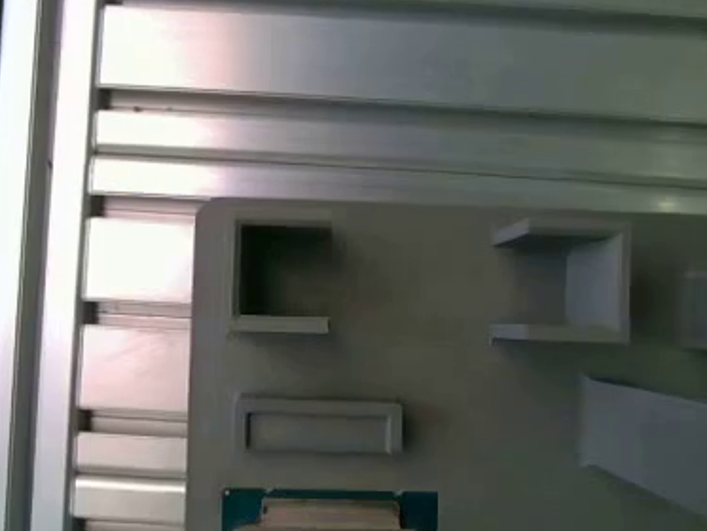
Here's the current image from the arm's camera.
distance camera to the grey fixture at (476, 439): 0.274m.
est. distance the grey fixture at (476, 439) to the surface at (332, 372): 0.057m.
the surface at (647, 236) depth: 0.284m.
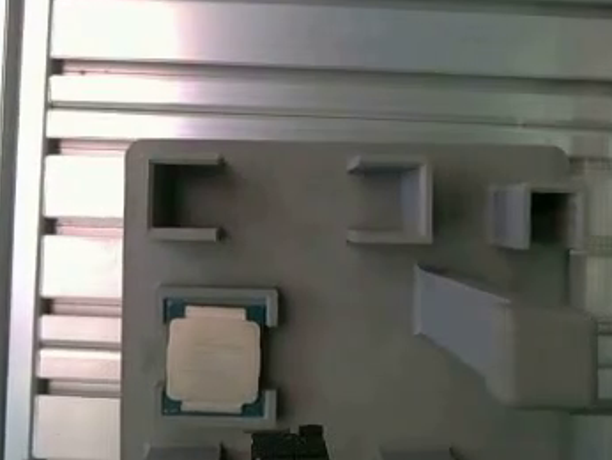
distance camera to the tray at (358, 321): 0.349m.
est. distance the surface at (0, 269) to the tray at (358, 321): 0.179m.
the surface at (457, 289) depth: 0.289m.
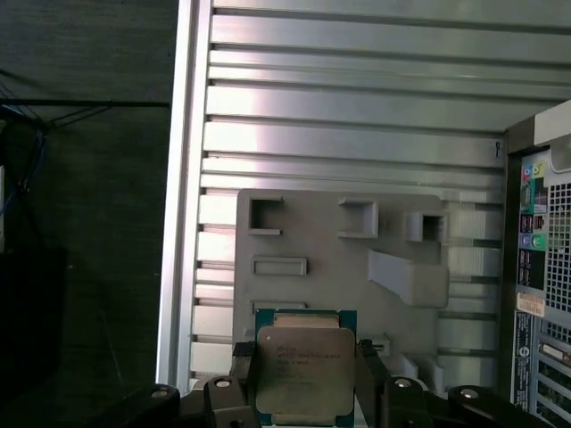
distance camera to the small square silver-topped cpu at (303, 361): 0.152m.
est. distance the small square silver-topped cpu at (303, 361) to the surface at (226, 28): 0.367m.
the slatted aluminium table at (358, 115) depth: 0.386m.
